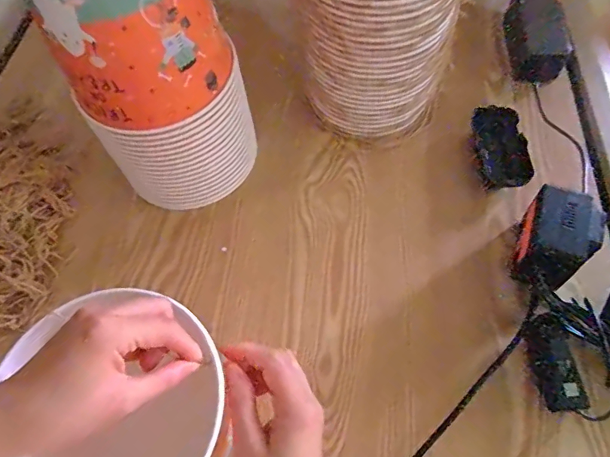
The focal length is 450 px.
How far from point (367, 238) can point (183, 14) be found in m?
0.286

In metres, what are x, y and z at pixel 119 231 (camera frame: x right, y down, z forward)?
(-0.218, 0.003, 0.524)

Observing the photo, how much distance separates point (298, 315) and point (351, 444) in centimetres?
12.9

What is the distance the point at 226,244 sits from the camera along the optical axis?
0.501m

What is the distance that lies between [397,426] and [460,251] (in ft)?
0.637

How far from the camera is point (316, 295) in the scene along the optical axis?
0.468m

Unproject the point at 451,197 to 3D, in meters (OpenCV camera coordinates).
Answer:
(0.171, -0.037, 0.523)

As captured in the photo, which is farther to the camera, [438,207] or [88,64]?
[438,207]

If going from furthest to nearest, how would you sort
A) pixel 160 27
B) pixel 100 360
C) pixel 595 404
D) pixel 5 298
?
pixel 5 298, pixel 595 404, pixel 160 27, pixel 100 360

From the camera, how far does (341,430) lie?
0.406m

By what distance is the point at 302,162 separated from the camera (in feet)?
1.789

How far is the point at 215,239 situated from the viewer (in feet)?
1.653

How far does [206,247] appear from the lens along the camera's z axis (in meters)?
0.501

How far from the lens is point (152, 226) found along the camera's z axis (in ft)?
1.705

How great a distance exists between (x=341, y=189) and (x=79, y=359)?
1.127ft

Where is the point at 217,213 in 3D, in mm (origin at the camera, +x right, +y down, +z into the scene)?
(-101, -18, 519)

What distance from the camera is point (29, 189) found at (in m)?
0.515

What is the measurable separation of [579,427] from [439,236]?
0.217 metres

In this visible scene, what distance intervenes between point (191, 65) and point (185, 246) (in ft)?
0.670

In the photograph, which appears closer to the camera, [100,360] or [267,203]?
[100,360]

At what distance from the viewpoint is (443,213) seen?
1.685 feet

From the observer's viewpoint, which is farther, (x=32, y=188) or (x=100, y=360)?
(x=32, y=188)

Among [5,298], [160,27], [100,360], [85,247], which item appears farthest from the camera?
[85,247]
